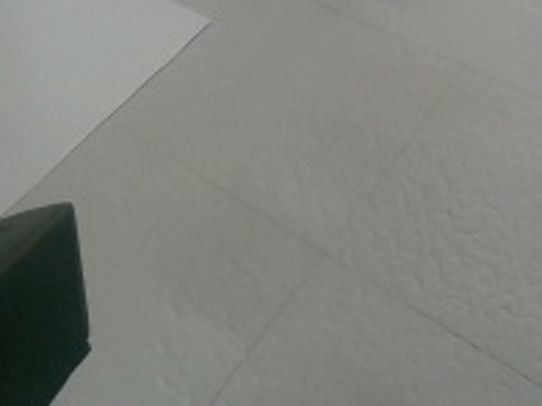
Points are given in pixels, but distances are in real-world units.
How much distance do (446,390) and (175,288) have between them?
3.53 inches

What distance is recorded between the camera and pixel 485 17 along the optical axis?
0.230m

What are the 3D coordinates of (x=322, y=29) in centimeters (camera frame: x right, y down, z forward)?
(2.1, -7.1, 24.2)

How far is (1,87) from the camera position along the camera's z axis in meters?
0.257

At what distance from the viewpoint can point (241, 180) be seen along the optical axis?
214 millimetres

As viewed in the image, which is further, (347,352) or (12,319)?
(347,352)

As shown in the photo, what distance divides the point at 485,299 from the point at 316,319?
5.1cm

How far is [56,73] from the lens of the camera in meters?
0.256

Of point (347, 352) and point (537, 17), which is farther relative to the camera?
point (537, 17)

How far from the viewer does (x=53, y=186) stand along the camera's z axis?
228mm

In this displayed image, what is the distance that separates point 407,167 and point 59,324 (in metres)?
0.144

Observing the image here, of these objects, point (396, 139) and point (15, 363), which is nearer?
point (15, 363)

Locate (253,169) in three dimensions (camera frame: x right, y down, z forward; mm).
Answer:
(-6, -12, 215)

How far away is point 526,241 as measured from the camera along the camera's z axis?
0.183 m

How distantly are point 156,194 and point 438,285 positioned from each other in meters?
0.102

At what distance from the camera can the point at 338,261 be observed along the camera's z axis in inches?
7.57

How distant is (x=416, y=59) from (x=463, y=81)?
0.021 metres

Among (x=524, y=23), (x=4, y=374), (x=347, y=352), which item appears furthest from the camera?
(x=524, y=23)

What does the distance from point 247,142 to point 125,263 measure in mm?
60

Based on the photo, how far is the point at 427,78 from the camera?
221mm

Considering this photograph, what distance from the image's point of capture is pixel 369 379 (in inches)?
6.82

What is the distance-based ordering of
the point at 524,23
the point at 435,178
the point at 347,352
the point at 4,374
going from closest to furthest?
the point at 4,374, the point at 347,352, the point at 435,178, the point at 524,23

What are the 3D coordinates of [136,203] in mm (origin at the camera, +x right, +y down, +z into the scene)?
(-47, 0, 217)
